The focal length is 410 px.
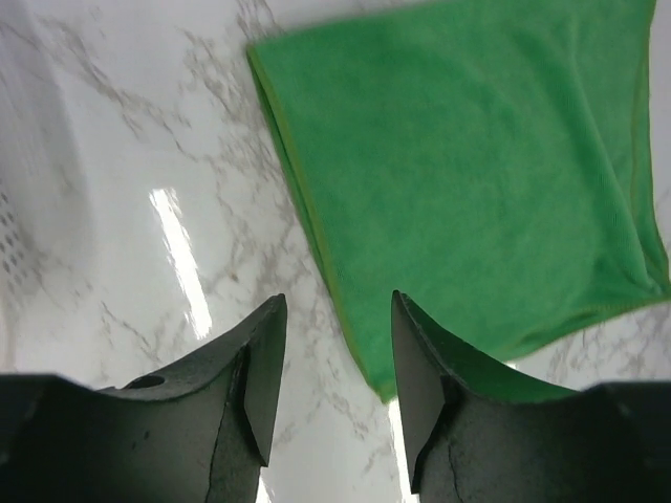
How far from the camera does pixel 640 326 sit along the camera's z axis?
15.47 inches

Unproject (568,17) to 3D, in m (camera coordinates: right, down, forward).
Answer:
(0.162, -0.168, 0.290)

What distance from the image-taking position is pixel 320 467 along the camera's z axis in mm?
347

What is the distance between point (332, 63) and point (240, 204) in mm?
110

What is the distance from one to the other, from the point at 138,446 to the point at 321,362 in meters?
0.281

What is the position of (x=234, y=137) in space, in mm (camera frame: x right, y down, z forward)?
(-69, -74, 265)

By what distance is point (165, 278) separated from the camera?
277 mm

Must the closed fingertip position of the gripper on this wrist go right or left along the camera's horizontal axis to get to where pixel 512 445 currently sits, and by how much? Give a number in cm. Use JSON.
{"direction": "right", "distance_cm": 2.2}

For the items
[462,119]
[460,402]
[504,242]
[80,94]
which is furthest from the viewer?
[504,242]

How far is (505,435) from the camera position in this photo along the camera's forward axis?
0.048 meters

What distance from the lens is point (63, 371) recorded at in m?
0.277

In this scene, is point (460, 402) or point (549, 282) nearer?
point (460, 402)

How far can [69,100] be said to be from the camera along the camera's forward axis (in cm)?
23.8

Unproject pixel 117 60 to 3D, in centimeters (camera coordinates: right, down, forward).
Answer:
(-13.1, -11.3, 23.9)

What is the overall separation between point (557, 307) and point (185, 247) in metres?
0.303

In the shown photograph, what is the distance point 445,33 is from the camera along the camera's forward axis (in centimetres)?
27.3

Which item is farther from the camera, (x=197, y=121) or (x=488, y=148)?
(x=488, y=148)

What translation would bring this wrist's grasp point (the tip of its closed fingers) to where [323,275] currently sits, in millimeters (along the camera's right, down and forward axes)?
(-12, -2, 152)

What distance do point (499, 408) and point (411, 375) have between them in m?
0.058

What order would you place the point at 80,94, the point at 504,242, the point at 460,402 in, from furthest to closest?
the point at 504,242, the point at 80,94, the point at 460,402

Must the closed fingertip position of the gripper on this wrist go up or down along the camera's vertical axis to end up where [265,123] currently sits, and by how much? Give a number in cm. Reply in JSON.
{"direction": "up", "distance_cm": 10.3}

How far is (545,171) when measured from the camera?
0.315 m

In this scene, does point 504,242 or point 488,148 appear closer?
point 488,148

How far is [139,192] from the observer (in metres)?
0.260

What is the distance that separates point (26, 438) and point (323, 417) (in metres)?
0.327

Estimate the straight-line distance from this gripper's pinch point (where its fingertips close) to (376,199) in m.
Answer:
0.156

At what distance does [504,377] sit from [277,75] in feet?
0.777
